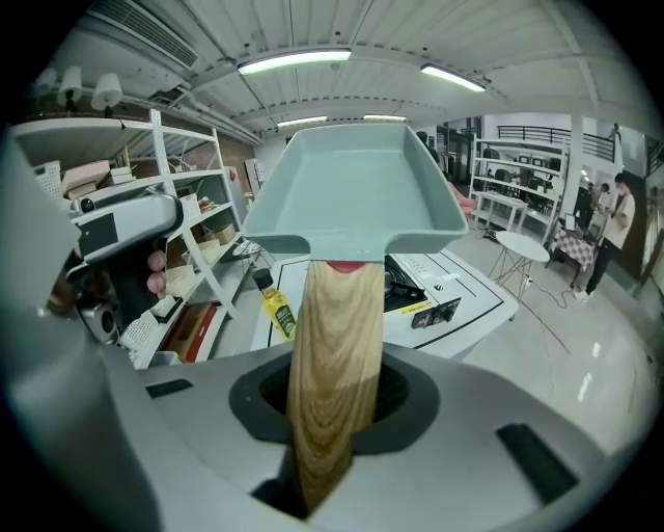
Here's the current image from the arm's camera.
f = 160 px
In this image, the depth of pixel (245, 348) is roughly 1.21 m.
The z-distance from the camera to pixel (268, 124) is 3.52 m.
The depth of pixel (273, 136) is 4.12 m.
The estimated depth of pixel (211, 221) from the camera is 1.94 m.
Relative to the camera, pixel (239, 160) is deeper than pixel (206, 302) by 2.12 m.
